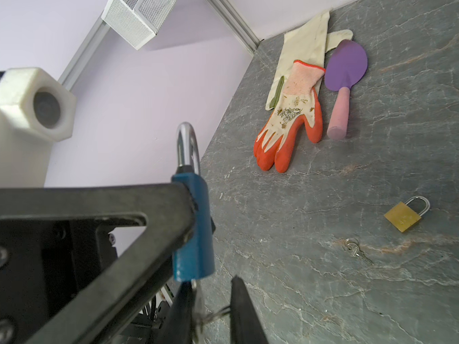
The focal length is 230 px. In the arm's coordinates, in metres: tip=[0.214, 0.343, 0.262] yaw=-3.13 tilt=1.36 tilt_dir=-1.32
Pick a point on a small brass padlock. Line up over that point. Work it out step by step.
Small brass padlock: pixel (403, 217)
Where the gripper would land: (207, 292)
Offset right in the picture: about 0.060 m
Offset up in the picture: about 0.106 m
Picture right, in the arm's axes = (cos(yaw), sin(yaw)) = (cos(-3.13), sin(-3.13)) = (-1.000, -0.012)
Picture up, in the arm's axes = (-sin(yaw), cos(yaw)) = (0.012, -1.000)
Move = offset right * picture right + offset up * picture up = 0.060 * (-1.000, -0.012) + 0.106 * (0.012, -1.000) = (-0.059, -0.107) m
New position = tip + move = (0.214, 0.343) + (-0.059, -0.107) = (0.155, 0.236) m
Length of the move = sqrt((-0.059)^2 + (-0.107)^2) = 0.122 m
Lined up to begin with (within 0.02 m)? 0.122 >= 0.02, so no
